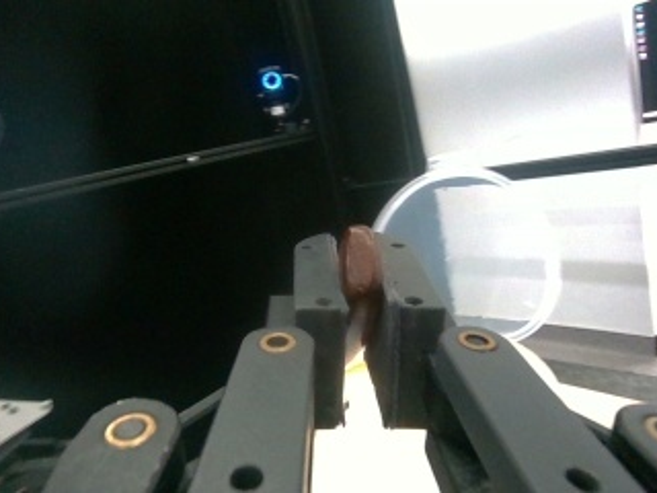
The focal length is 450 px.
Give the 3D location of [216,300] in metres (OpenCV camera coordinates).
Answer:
(-0.350, 0.170, 1.375)

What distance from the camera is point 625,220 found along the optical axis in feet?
5.178

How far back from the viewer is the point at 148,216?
122.1 cm

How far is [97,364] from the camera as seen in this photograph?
1.140 meters

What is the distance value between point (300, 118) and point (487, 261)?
137.3 cm

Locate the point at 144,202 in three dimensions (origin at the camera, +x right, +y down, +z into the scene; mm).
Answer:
(-510, -122, 1211)

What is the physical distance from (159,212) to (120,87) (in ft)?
1.138

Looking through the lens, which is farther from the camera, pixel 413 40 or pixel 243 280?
pixel 413 40

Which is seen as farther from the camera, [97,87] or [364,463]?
[97,87]

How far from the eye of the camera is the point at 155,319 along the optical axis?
1.245 metres

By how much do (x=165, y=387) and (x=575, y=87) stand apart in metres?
1.650

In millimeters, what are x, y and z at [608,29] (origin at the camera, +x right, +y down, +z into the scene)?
(887, -687, 1445)

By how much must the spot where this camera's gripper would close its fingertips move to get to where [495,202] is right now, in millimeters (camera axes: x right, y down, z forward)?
(113, -39, 205)

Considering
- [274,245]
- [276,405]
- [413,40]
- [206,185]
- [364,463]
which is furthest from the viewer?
[413,40]

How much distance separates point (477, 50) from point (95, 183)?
1.392m

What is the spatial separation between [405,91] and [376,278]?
1.718 meters

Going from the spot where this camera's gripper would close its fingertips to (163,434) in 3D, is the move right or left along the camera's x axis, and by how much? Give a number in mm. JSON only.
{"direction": "left", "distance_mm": 25}

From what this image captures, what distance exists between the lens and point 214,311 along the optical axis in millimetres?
1373

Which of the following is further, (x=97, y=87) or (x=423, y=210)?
(x=97, y=87)

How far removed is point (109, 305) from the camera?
115.7cm

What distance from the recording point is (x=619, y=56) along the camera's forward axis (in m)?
1.459

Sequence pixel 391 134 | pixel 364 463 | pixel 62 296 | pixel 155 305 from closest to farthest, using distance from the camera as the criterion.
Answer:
pixel 364 463 < pixel 62 296 < pixel 155 305 < pixel 391 134

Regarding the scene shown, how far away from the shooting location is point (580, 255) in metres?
1.717

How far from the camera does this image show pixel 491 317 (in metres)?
0.314

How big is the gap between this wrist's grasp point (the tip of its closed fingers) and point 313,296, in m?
0.030

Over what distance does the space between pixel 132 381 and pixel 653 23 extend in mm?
1862

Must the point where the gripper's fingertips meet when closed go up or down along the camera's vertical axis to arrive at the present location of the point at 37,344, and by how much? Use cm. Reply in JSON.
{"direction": "down", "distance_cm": 22.9}
